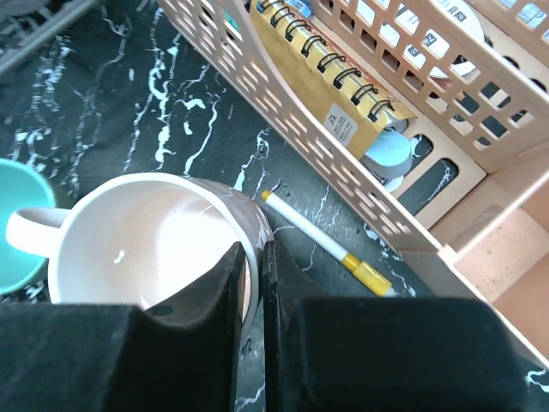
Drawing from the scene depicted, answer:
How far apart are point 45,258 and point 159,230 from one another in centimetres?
8.1

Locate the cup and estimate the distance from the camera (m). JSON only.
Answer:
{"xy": [147, 236], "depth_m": 0.180}

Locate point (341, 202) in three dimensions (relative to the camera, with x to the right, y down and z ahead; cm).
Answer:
(4.8, -0.5, 24.2)

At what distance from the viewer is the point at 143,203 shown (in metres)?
0.168

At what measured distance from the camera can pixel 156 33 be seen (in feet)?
0.904

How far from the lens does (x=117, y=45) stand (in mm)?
279

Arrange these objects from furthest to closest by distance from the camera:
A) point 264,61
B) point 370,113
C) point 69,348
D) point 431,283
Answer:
point 431,283 → point 370,113 → point 264,61 → point 69,348

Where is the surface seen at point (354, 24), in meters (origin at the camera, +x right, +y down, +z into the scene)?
(0.056, -0.130, 0.236)

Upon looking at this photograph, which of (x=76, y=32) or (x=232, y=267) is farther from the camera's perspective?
(x=76, y=32)

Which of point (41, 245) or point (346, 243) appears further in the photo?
point (346, 243)

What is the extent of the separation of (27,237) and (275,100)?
0.457 ft

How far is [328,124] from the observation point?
20.2 centimetres

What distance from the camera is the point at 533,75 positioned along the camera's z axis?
0.751 feet

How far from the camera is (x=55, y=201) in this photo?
0.672ft

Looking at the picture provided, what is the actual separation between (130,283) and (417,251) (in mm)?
151

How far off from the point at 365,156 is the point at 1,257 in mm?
263

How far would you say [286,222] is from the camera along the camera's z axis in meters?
0.245

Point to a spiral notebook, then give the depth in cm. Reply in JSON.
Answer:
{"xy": [330, 103], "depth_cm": 18.7}

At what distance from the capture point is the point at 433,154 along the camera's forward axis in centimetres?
23.2
